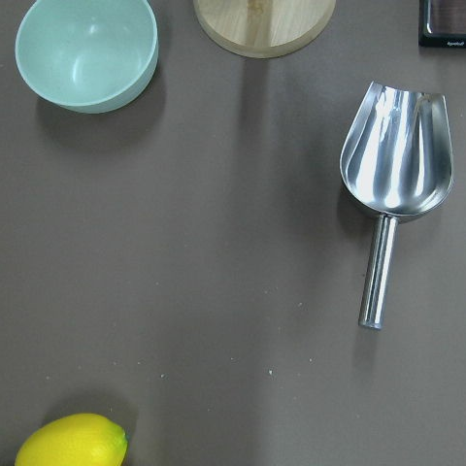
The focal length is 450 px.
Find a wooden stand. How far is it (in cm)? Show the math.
Position in the image: (249, 28)
Endpoints: (204, 29), (322, 29)
Apparent size = 322 − 204 = 118 px
Real size ≈ 12.2 cm
Distance = focal length × real size / apparent size = 450 × 12.2 / 118 = 46.5 cm
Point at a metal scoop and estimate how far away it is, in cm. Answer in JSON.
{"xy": [396, 150], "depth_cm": 41.0}
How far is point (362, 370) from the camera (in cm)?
39.2
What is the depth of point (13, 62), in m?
0.48
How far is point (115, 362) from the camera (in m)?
0.41
